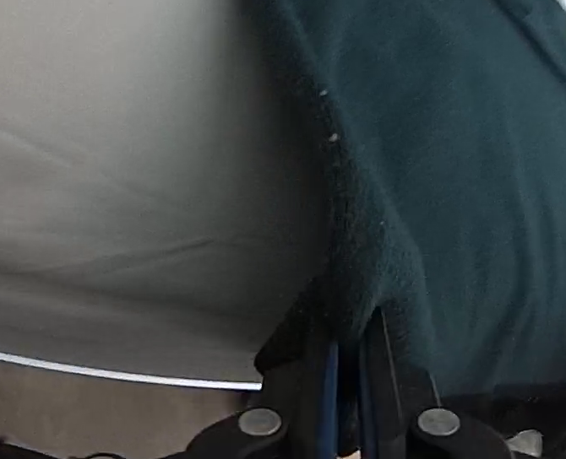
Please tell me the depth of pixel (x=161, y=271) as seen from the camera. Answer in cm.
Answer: 14.6
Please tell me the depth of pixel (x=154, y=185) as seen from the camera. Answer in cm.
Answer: 14.0
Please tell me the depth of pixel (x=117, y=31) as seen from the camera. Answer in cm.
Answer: 13.5
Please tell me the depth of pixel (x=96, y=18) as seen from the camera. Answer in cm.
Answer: 13.1
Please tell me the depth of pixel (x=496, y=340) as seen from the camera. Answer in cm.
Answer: 25.1
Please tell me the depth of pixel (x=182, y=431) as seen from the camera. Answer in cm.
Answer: 70.2
